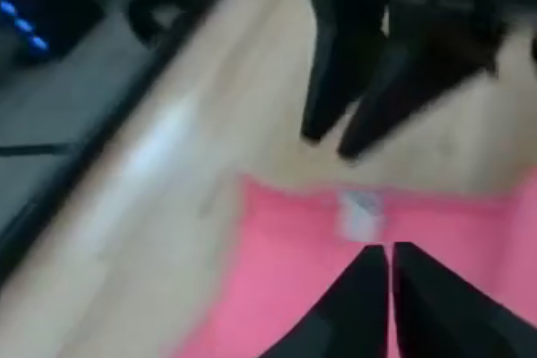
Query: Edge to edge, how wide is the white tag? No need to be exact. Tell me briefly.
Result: About 25 millimeters.
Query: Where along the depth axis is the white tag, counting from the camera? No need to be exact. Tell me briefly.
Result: The camera is 287 millimeters from the white tag.
